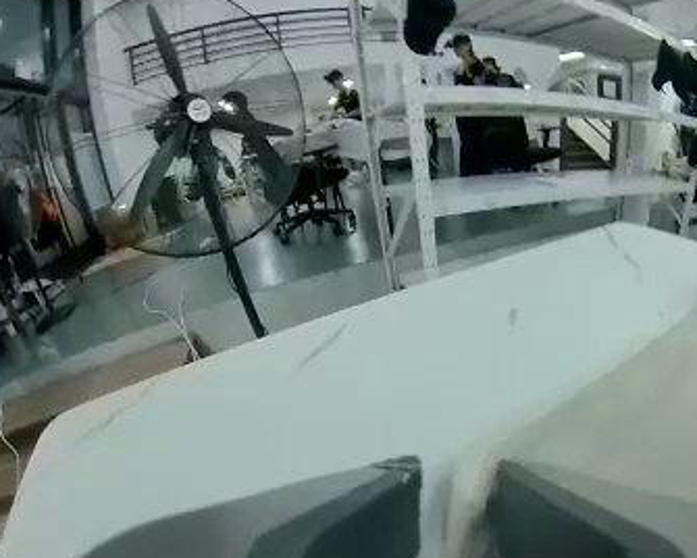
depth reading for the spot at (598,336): 0.16 meters
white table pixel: (313,379)
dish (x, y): no dish in this image
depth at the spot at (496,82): 2.33 meters
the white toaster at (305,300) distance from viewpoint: not in this picture
